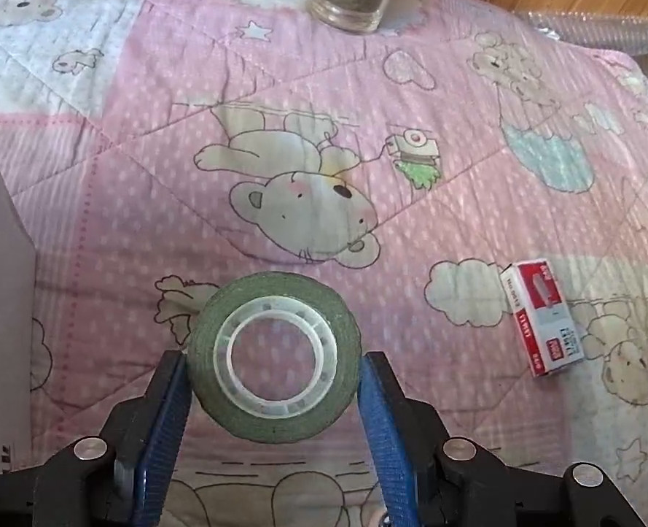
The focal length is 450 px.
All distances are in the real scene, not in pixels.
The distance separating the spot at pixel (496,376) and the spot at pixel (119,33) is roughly 13.4 inches.
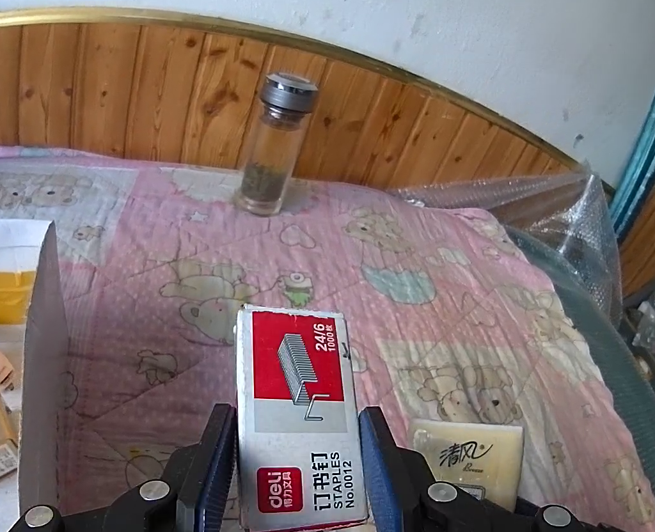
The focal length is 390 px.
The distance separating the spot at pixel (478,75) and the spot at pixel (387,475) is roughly 27.9 inches.
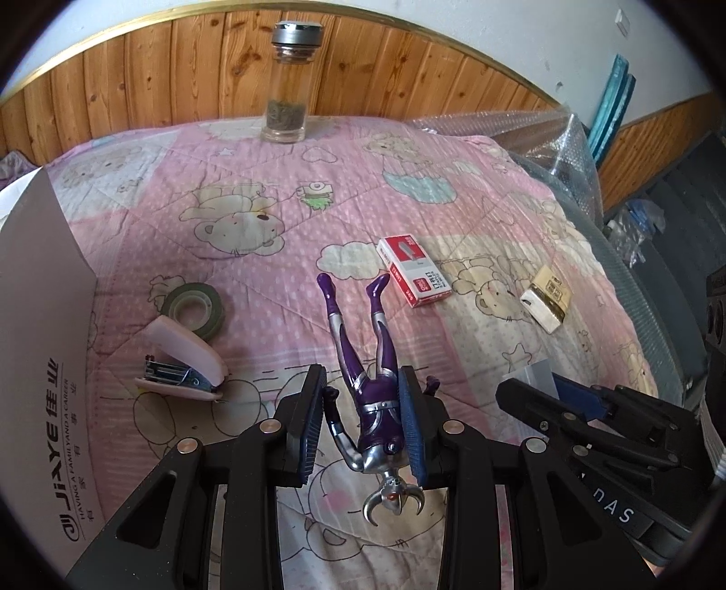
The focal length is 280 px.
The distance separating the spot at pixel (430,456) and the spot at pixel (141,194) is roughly 14.0 inches.
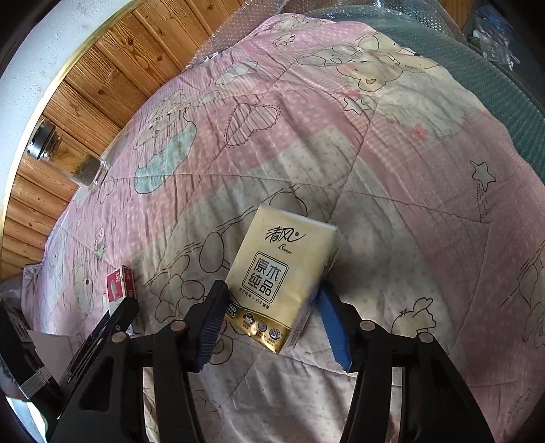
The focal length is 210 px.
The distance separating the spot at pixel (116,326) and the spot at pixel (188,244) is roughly 3.9 inches.
